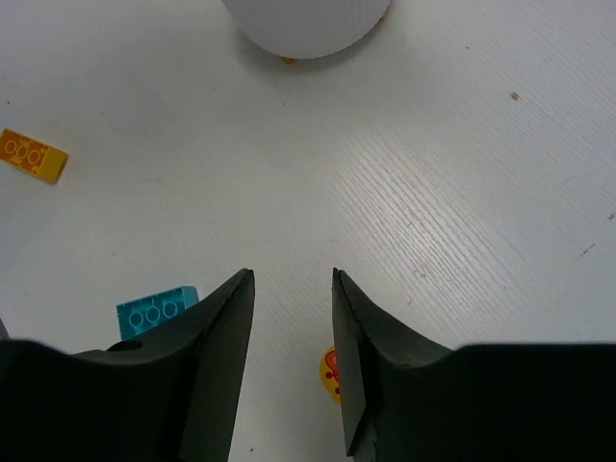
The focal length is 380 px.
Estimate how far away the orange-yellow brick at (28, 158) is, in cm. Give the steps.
Actual span ≈ 3.2 cm
Edge pixels: (23, 170), (36, 140)
Span in pixels = sqrt((36 - 23)^2 + (170 - 140)^2) = 33 px
Depth = focal length * actual span / span in pixels = 380 * 3.2 / 33 = 36.8 cm
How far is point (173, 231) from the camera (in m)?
0.34
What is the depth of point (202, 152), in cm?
34.3
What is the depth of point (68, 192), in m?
0.37
